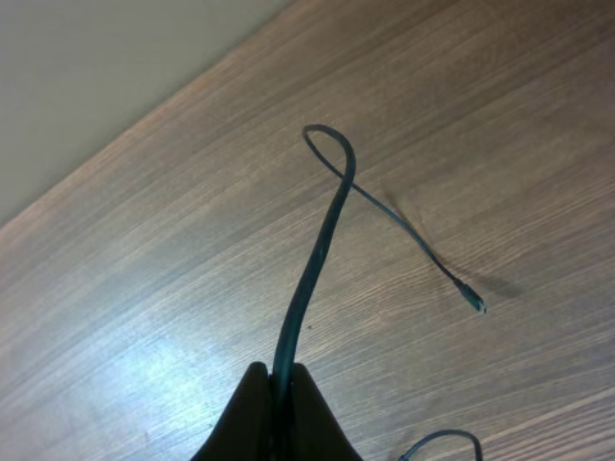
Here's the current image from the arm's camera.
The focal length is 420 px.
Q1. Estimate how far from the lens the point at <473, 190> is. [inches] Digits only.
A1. 15.9

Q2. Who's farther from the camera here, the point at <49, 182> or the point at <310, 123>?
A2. point at <49, 182>

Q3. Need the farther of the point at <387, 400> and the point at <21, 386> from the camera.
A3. point at <21, 386>

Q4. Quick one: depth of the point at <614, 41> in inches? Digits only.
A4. 15.4

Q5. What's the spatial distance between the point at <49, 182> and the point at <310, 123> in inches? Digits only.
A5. 15.8

